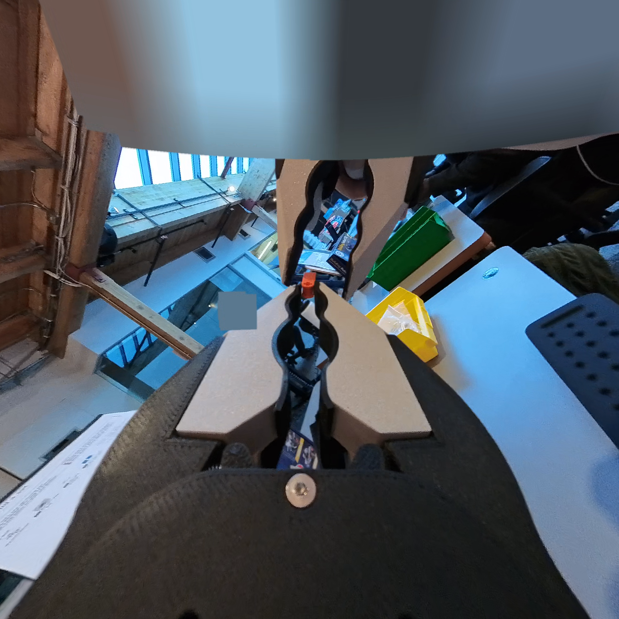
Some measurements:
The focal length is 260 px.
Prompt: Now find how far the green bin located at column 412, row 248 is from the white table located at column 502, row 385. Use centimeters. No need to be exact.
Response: 56 cm

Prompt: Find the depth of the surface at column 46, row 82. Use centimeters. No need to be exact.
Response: 200 cm

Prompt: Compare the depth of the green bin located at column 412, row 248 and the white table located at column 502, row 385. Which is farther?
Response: the green bin

